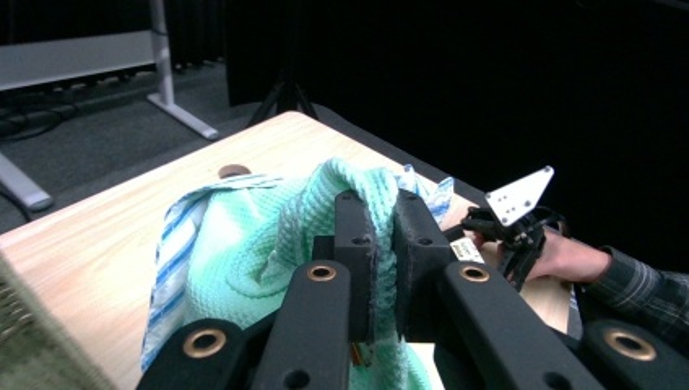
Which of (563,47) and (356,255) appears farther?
(563,47)

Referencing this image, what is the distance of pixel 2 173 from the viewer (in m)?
1.269

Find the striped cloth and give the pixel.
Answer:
(174,244)

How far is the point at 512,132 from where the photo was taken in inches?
46.37

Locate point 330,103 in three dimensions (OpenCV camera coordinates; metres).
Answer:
(-0.068, -0.444, 1.702)

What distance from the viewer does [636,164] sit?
0.994m

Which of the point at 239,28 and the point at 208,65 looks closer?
the point at 239,28

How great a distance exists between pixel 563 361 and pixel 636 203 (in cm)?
128.1

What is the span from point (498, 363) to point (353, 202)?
59 mm

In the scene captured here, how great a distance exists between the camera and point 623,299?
1.457ft

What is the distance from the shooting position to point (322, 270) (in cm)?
7.2

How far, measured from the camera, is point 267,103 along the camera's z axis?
1.722m

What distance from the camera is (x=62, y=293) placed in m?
0.361

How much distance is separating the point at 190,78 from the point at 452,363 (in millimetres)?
2460

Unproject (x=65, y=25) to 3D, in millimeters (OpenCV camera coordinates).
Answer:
(-1122, -685, 1408)

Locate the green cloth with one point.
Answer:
(244, 251)

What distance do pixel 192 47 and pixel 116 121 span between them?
807 millimetres

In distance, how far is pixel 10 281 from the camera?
24.3cm
